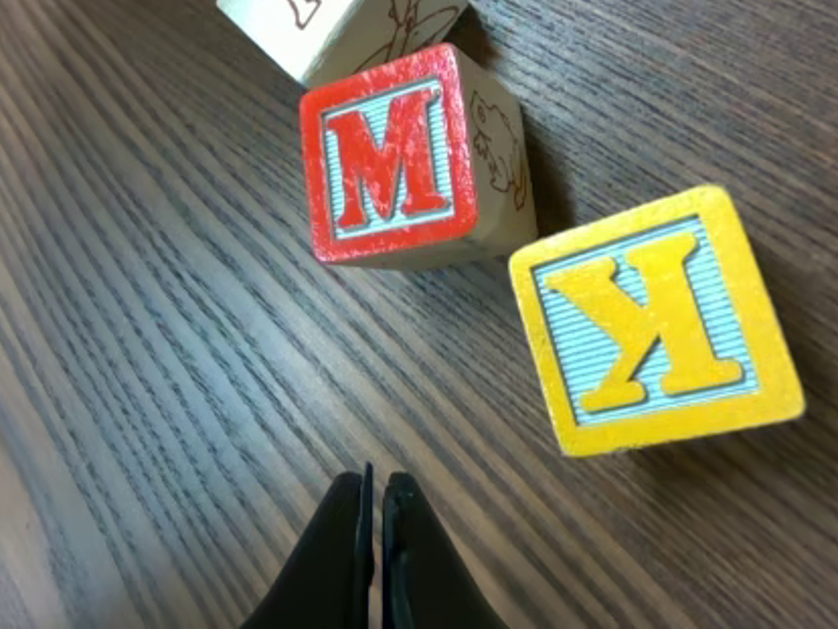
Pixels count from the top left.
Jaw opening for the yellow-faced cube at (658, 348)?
2.9 cm
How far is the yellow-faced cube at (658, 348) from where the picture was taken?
8.3 cm
